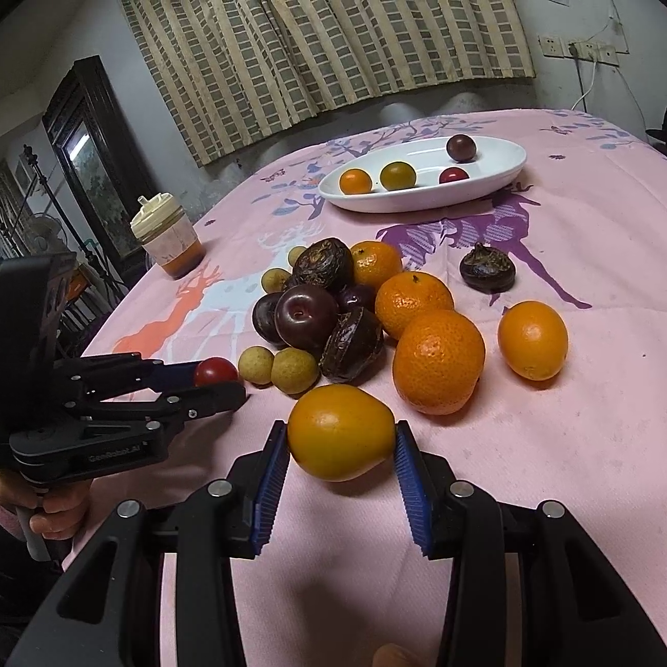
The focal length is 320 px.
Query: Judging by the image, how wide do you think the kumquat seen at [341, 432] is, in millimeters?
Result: 39 mm
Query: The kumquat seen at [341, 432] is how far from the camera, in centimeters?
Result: 10.4 cm
